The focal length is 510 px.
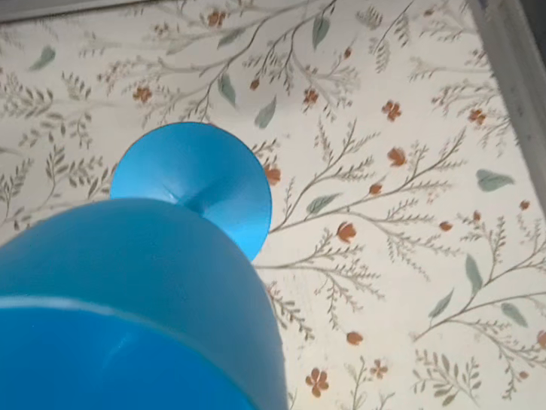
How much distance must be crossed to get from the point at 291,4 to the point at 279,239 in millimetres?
204

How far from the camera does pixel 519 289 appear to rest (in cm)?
39.2

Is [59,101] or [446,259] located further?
[59,101]

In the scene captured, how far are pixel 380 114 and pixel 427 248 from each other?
112mm

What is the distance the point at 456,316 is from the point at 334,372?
10.1 centimetres

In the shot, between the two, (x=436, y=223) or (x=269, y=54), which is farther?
(x=269, y=54)

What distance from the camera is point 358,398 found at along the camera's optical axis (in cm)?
37.4

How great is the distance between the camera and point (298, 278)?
0.39 meters

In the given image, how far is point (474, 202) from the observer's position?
16.08 inches

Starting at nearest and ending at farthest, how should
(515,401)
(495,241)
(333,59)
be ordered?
(515,401) < (495,241) < (333,59)

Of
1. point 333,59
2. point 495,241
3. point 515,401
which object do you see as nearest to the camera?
point 515,401

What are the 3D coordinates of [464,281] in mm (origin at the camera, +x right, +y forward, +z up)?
(149, 394, -54)

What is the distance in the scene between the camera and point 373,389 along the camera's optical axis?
375 mm

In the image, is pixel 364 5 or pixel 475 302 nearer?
pixel 475 302

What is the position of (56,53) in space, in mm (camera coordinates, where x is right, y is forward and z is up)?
(-186, 437, 125)

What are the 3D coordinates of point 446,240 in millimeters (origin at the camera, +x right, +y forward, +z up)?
(139, 401, -25)

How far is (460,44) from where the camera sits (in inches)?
17.47

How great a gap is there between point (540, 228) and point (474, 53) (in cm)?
15.5

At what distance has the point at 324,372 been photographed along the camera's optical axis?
378 millimetres

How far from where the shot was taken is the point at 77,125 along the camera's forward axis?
1.384 feet

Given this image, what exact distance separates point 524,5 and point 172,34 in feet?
1.17

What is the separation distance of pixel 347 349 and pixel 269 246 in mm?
92

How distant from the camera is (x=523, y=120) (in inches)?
17.59
